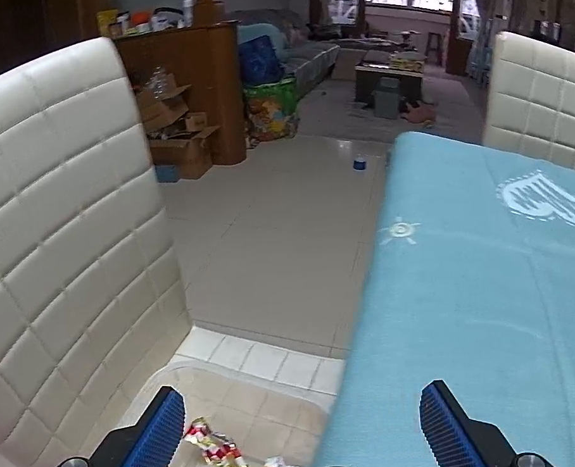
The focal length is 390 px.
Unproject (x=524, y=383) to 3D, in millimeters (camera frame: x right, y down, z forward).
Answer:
(159, 96, 211)

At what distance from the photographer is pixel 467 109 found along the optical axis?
340.7cm

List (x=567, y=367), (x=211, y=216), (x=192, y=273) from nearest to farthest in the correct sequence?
1. (x=567, y=367)
2. (x=192, y=273)
3. (x=211, y=216)

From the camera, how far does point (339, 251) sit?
158.1cm

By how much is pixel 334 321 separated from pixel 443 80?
440.0 centimetres

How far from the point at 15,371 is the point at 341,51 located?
15.252 feet

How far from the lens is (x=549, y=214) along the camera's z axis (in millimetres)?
391

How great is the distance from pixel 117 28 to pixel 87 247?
227.0 centimetres

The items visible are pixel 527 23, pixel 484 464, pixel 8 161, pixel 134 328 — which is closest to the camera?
pixel 484 464

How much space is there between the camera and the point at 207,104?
6.931 ft

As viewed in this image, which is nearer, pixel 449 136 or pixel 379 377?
pixel 379 377

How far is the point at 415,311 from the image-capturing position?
274 mm

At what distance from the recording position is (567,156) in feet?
1.958

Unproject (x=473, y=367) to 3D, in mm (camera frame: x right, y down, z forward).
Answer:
(124, 87, 227)

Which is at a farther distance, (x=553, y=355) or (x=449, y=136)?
(x=449, y=136)

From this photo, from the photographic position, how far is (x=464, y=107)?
344.8cm

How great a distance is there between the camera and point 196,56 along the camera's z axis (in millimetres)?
1964

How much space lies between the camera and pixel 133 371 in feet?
1.703

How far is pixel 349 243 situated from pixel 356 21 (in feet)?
15.701

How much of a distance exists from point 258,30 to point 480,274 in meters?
2.634

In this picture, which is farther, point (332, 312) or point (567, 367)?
point (332, 312)

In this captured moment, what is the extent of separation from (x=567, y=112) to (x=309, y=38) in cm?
512.5

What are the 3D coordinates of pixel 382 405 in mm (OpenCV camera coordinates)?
(57, 101, 211)
